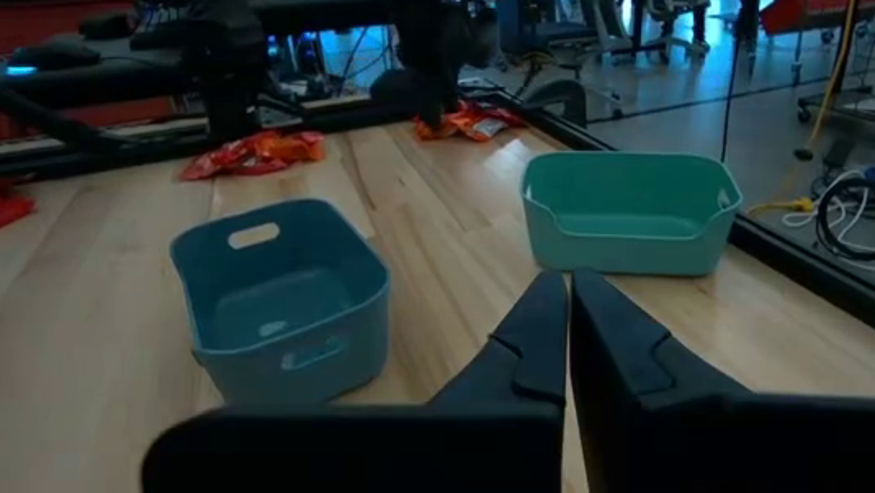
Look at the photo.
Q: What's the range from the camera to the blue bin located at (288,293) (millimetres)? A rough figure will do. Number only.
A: 380
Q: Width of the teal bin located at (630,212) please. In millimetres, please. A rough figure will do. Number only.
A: 138
